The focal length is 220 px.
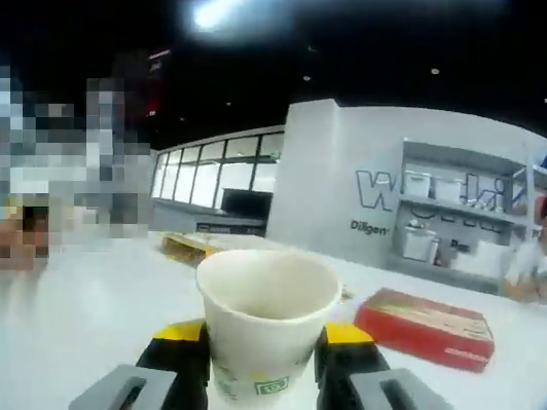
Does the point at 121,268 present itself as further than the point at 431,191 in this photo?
No

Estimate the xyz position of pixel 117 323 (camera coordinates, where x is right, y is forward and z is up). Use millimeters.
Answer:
(-205, 200, -152)

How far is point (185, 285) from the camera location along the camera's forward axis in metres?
0.400

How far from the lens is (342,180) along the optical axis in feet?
8.816

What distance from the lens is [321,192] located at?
2.761m

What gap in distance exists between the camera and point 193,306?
317mm

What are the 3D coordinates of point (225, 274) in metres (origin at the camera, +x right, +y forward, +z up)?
(-0.025, 0.106, -0.036)

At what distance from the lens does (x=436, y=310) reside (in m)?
0.283

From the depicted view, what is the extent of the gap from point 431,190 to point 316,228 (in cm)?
152.9

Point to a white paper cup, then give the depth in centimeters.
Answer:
[268,331], 6.3 centimeters

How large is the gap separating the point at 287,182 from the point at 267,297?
9.587ft

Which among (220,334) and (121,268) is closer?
(220,334)

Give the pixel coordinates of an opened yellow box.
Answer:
(191, 247)

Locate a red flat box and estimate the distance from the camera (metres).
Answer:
[428,326], 0.227 metres

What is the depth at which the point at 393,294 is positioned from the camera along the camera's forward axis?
37.8 centimetres

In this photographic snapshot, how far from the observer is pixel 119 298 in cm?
26.2

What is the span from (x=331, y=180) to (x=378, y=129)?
95.5 centimetres

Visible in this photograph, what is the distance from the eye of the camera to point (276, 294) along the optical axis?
0.382ft

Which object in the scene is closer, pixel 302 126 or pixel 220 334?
pixel 220 334

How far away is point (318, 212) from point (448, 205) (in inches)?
63.97
